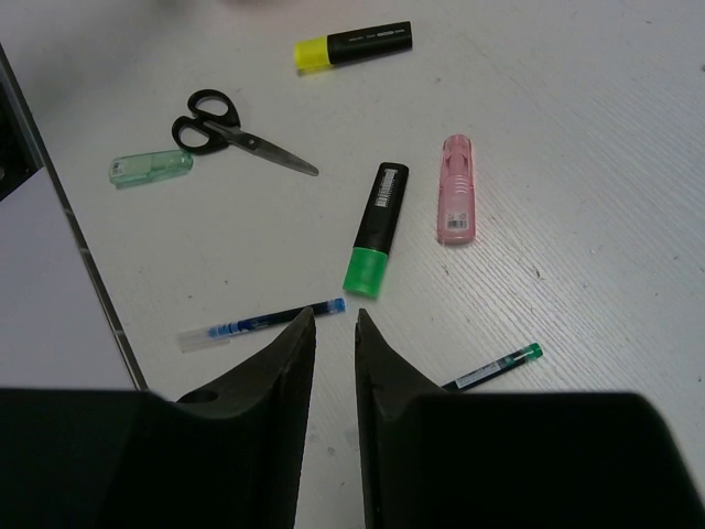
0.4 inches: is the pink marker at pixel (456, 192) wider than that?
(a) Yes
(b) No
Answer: (a)
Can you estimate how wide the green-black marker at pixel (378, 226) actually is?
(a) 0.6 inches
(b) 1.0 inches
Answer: (b)
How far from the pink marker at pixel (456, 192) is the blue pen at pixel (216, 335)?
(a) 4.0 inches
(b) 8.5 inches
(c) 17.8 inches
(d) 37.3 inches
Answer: (b)
